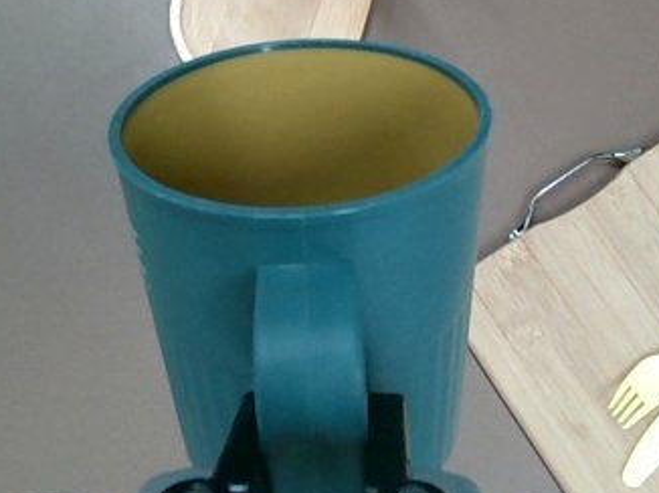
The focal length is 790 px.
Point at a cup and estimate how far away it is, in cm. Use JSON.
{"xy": [304, 174], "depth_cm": 21.2}
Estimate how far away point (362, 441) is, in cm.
13.2
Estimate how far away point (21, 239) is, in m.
0.515
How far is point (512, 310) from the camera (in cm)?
50.1
